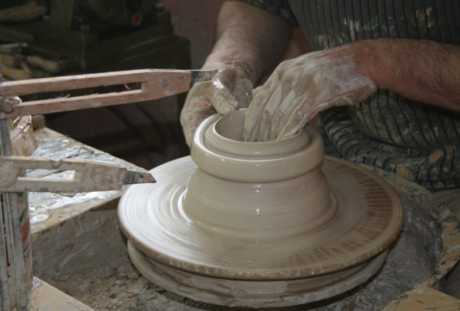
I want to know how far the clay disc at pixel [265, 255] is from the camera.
106.6 centimeters.
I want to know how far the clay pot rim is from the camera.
108.9 centimeters.
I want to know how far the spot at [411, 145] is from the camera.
137.2 centimeters.
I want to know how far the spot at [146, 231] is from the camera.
112.3 centimeters.
